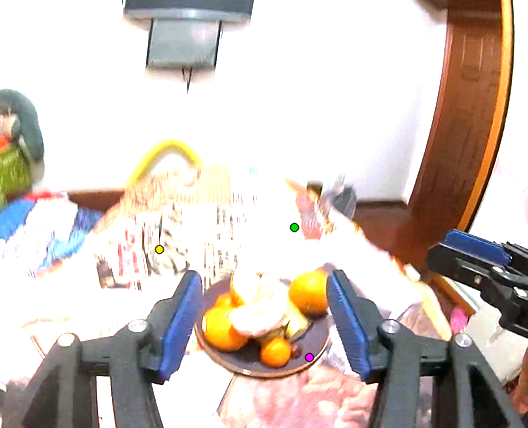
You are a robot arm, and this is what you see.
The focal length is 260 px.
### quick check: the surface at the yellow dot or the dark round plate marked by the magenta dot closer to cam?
The dark round plate marked by the magenta dot

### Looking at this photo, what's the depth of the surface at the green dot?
25.4 inches

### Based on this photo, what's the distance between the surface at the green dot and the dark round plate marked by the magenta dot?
14.9 inches

